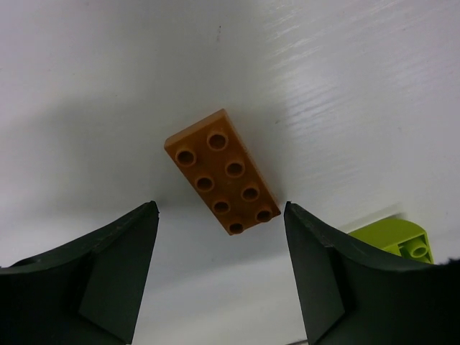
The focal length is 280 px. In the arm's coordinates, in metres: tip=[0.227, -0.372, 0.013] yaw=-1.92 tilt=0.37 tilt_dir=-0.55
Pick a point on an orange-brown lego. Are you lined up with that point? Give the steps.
Orange-brown lego: pixel (208, 151)
Going straight down, the gripper lands at: (220, 207)
Offset right in the picture ≈ -0.004 m
Offset up in the picture ≈ 0.036 m
Picture right, in the arm's axes = (cos(yaw), sin(yaw)) = (cos(-1.92), sin(-1.92)) = (-0.342, -0.940)
Picture up, in the arm's axes = (-sin(yaw), cos(yaw)) = (0.940, -0.342)
Move = offset right × picture right + offset up × picture up = -0.004 × (-0.342, -0.940) + 0.036 × (0.940, -0.342) = (0.035, -0.009) m
New position = tip + move = (0.227, -0.372) + (0.035, -0.009) = (0.262, -0.381) m
Length of the move = √(0.035² + (-0.009)²) = 0.036 m
Lined up (within 0.02 m)? 0.036 ≥ 0.02, so no
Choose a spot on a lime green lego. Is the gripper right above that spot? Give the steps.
Lime green lego: pixel (399, 237)
Going straight down, the gripper lands at: (220, 207)
Offset right in the picture ≈ 0.098 m
Offset up in the picture ≈ -0.018 m
Picture right, in the arm's axes = (cos(yaw), sin(yaw)) = (cos(-1.92), sin(-1.92)) = (-0.342, -0.940)
Picture up, in the arm's axes = (-sin(yaw), cos(yaw)) = (0.940, -0.342)
Move = offset right × picture right + offset up × picture up = 0.098 × (-0.342, -0.940) + (-0.018) × (0.940, -0.342) = (-0.050, -0.086) m
New position = tip + move = (0.227, -0.372) + (-0.050, -0.086) = (0.177, -0.458) m
Length of the move = √((-0.050)² + (-0.086)²) = 0.099 m
Lined up (within 0.02 m)? 0.099 ≥ 0.02, so no
